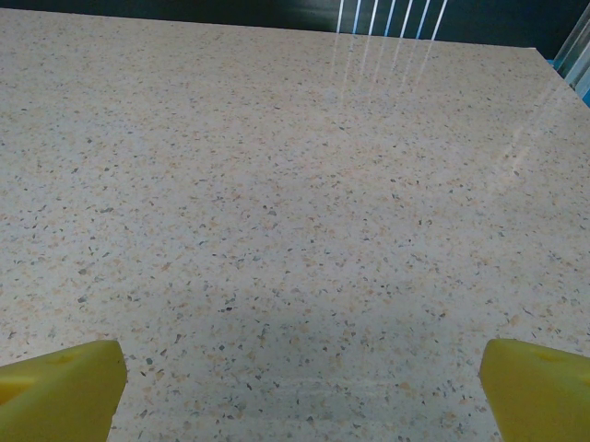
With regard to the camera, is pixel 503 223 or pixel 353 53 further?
pixel 353 53

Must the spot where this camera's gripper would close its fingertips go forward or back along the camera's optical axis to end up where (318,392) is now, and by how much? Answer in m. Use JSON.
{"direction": "forward", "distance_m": 0.068}

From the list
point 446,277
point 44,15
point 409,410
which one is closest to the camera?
point 409,410

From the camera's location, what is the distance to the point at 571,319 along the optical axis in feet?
0.634

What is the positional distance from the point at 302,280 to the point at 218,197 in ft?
0.264

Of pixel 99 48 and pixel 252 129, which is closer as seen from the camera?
pixel 252 129

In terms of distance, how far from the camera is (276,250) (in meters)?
0.210

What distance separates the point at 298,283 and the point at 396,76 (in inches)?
10.05

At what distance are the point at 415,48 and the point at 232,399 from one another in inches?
15.61

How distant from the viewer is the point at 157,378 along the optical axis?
0.161 metres

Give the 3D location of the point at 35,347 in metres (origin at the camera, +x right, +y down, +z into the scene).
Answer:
(-0.121, 0.057, 0.166)

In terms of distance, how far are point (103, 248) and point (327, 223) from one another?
0.431 ft

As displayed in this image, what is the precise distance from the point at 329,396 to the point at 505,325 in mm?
102

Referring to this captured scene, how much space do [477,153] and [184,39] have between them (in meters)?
0.307

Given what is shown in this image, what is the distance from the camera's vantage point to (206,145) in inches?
10.49

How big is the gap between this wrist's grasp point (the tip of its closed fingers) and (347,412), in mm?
83

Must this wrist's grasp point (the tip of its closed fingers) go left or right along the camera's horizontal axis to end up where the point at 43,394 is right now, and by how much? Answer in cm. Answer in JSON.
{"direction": "left", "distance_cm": 4.9}

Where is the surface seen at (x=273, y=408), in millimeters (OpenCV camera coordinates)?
(-10, 80, 156)

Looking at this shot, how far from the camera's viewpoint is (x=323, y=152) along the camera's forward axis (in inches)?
10.63

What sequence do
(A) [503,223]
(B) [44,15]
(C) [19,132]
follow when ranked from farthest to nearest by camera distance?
(B) [44,15]
(C) [19,132]
(A) [503,223]

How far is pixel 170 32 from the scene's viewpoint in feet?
1.250

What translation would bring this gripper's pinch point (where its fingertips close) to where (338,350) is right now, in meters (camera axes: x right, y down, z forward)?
(0.019, 0.026, 0.082)

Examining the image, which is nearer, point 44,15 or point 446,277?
point 446,277

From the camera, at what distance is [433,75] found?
14.20 inches

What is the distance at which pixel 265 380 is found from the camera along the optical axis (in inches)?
6.43

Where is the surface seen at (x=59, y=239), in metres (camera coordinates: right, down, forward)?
(-0.135, 0.009, 0.204)

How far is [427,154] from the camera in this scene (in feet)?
0.910
